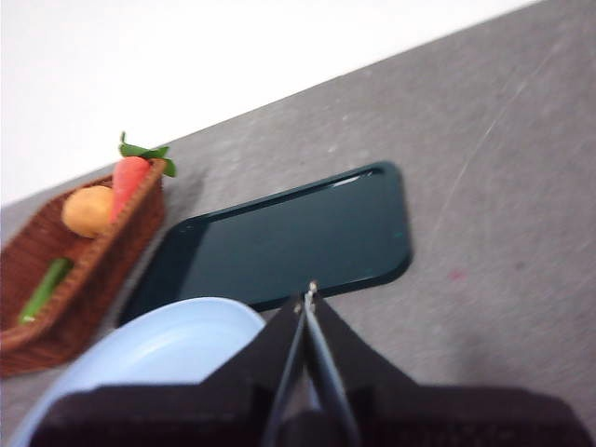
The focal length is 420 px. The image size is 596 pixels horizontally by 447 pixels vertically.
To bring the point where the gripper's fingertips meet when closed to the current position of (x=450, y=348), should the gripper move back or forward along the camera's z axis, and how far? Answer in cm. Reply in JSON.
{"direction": "forward", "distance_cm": 10.8}

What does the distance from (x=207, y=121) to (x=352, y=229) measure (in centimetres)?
50.6

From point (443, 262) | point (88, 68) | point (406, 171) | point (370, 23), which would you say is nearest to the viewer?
point (443, 262)

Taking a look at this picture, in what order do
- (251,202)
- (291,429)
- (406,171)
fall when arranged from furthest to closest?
(251,202) → (406,171) → (291,429)

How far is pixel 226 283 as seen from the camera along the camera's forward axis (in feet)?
1.169

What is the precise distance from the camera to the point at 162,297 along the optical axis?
378 millimetres

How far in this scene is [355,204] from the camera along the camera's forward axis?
0.373 m

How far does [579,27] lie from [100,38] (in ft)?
2.259

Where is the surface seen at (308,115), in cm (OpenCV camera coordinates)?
(0.5, -15.5, 61.0)

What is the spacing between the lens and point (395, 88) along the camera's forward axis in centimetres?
55.9

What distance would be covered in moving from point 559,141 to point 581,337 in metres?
0.190

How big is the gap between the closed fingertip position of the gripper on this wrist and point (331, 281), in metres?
0.184

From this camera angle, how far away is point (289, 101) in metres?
0.699

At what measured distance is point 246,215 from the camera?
0.438 metres

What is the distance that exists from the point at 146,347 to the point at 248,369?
277mm

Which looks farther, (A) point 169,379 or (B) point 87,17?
(B) point 87,17

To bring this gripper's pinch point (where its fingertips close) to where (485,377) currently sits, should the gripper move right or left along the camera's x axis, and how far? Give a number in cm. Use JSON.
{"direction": "right", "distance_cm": 8.9}

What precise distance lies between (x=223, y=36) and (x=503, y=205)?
1.782 ft

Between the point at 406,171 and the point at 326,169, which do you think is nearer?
the point at 406,171

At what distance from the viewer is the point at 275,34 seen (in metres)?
0.671

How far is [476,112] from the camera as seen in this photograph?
0.425m

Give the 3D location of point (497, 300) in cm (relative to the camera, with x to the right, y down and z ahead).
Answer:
(11.1, 4.5, 24.4)

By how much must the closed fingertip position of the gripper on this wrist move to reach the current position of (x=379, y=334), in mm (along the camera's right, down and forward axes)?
(44, 39, 134)

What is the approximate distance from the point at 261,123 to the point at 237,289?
38.5 cm

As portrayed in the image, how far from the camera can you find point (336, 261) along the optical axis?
1.056 ft

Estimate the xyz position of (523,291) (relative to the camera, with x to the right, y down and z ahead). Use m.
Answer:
(0.125, 0.040, 0.242)

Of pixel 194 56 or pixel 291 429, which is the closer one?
pixel 291 429
